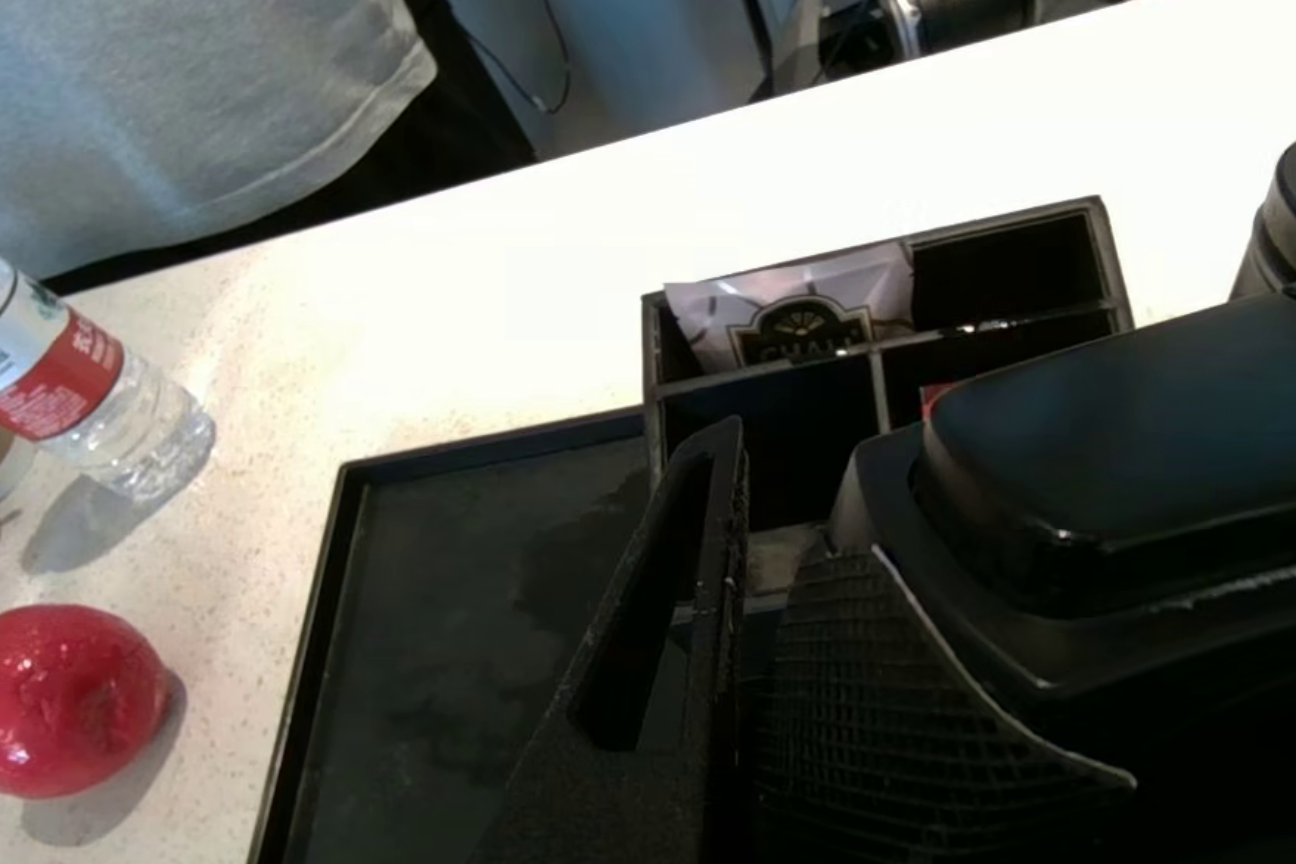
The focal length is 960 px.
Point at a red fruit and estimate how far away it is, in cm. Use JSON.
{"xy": [50, 695], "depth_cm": 37.7}
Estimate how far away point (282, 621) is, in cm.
45.0
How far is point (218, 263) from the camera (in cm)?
61.5
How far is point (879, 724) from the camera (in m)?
0.075
